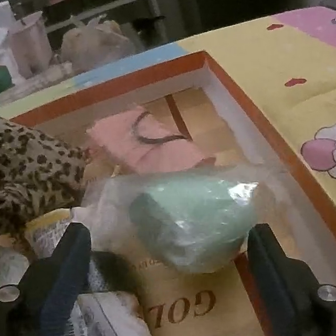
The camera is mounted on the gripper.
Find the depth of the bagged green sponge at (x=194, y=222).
It's 4.5 inches away.
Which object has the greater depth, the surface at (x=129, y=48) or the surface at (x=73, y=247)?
The farther one is the surface at (x=129, y=48).
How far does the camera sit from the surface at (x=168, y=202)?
4.7 inches.
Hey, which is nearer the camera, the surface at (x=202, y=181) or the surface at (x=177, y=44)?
The surface at (x=202, y=181) is in front.
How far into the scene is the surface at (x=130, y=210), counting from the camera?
I'd estimate 5.0 inches.
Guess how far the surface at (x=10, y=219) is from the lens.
The camera is 5.9 inches from the surface at (x=10, y=219).
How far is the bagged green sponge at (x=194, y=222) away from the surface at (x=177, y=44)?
12.2 inches or so.
